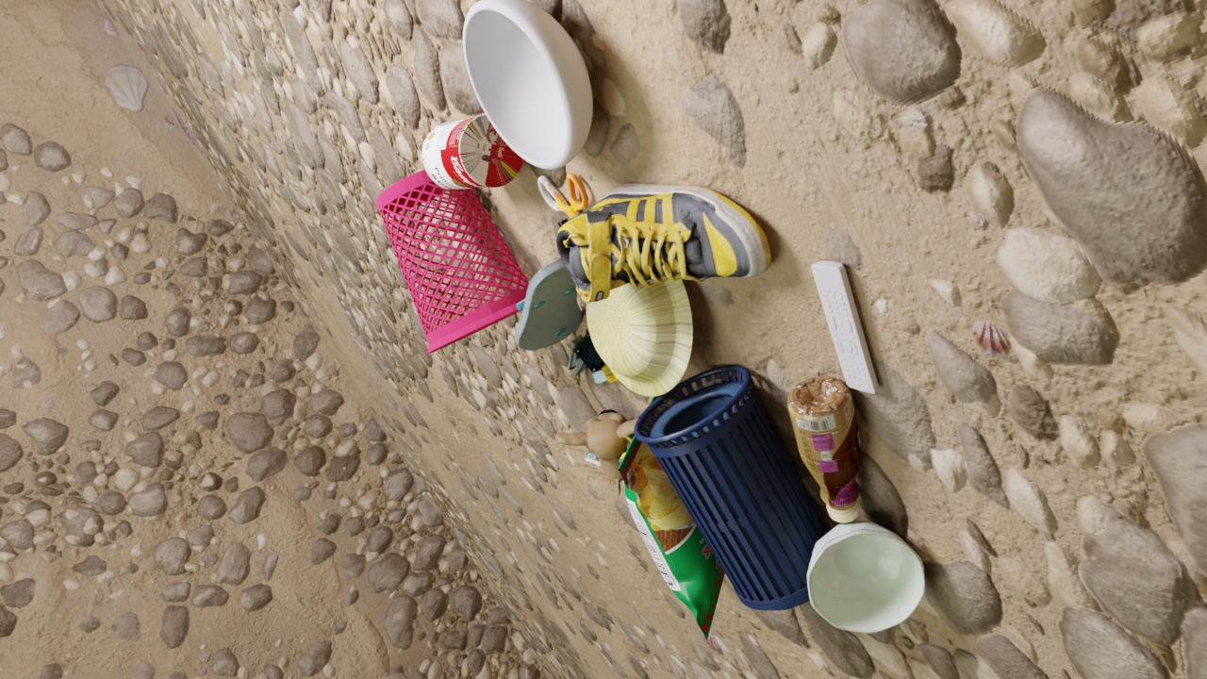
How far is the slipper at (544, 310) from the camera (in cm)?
110.9
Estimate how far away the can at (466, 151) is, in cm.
107.4
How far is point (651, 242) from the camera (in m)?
0.80
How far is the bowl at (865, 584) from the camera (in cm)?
89.2
